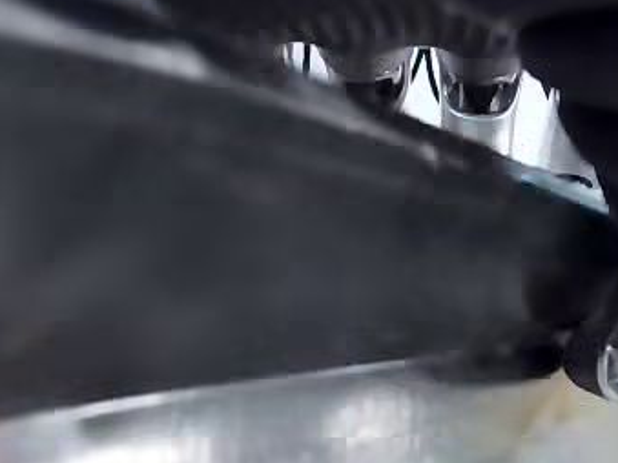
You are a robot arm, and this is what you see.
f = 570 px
camera range to pixel x=154, y=418 = 10.5 cm
pixel x=425, y=230 compared to pixel x=252, y=432, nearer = pixel x=425, y=230
distance from camera to pixel x=31, y=179 = 6.9 cm
front-most of pixel x=90, y=434, pixel x=141, y=102 = pixel x=141, y=102
pixel x=154, y=418 distance from pixel x=13, y=268 = 4.1 cm
pixel x=13, y=268 distance from viewpoint = 7.6 cm
pixel x=141, y=102 distance from pixel x=90, y=434 = 5.7 cm
